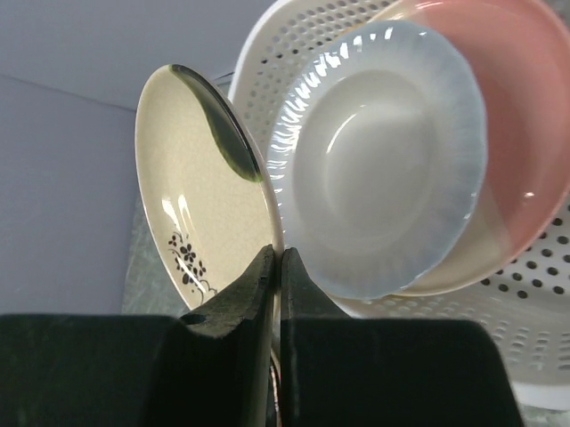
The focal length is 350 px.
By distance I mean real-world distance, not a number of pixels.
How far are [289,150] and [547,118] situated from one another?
0.175m

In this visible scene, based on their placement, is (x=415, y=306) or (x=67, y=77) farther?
(x=67, y=77)

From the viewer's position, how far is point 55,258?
0.677 meters

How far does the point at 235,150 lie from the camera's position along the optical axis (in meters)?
0.160

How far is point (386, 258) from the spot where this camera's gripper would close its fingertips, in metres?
0.087

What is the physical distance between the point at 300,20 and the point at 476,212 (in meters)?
0.234

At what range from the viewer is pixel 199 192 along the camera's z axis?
0.684 feet

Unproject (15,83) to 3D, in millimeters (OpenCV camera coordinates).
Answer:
(-491, -228, 614)

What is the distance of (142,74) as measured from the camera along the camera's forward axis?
0.555 m

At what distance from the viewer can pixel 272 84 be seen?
35.9 centimetres

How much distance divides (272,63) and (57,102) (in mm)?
530

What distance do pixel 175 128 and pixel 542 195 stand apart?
202 mm

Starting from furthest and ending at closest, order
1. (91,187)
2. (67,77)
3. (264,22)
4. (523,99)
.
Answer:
(91,187) → (67,77) → (264,22) → (523,99)

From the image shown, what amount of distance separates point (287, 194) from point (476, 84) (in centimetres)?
15.7

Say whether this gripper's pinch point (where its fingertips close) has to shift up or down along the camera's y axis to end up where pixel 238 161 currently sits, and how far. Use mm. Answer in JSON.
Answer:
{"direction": "up", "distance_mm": 42}

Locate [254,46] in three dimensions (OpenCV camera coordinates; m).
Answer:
(-0.037, -0.162, 0.341)

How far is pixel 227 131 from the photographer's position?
0.157 m

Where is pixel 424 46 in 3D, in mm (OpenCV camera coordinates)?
(76, -94, 198)

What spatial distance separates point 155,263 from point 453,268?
0.556 metres

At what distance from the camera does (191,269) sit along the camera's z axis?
234mm

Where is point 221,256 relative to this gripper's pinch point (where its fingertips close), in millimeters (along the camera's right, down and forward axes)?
(-37, 8, 59)

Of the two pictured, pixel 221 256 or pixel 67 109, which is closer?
pixel 221 256

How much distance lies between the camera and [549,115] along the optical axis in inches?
7.08

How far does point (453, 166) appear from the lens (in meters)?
0.182

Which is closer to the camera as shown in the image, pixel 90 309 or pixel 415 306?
pixel 415 306

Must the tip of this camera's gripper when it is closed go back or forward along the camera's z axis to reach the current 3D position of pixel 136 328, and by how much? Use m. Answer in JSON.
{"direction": "back", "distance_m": 0.116}

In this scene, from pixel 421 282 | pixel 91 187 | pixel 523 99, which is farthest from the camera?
pixel 91 187
